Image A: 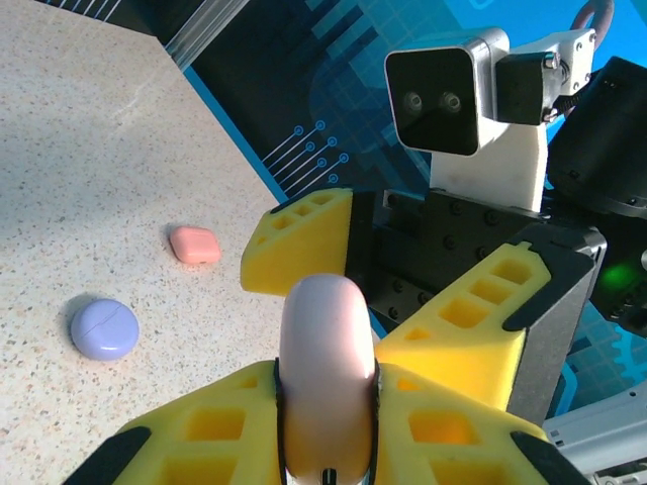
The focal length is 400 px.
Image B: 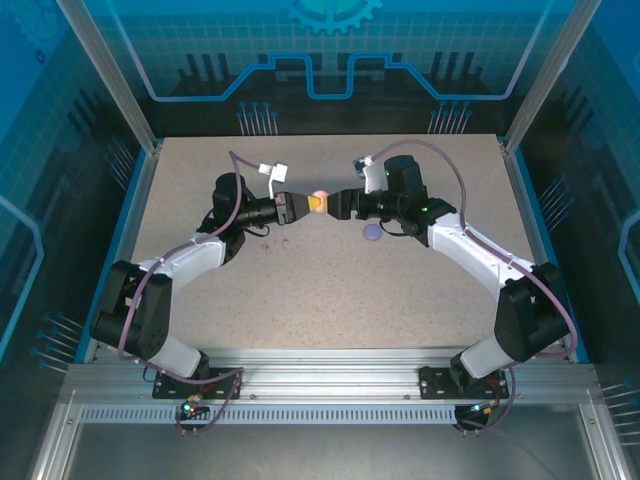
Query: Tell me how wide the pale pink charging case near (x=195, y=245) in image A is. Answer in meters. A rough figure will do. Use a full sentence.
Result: For the pale pink charging case near (x=195, y=245) in image A, the width is 0.05 m.
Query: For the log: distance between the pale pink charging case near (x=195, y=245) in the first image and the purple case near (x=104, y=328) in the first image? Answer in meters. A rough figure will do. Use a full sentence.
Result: Going straight from the pale pink charging case near (x=195, y=245) in the first image to the purple case near (x=104, y=328) in the first image covers 0.15 m.
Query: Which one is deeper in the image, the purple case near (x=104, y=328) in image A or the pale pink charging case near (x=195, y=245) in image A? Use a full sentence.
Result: For the pale pink charging case near (x=195, y=245) in image A versus the purple case near (x=104, y=328) in image A, the deeper object is the pale pink charging case.
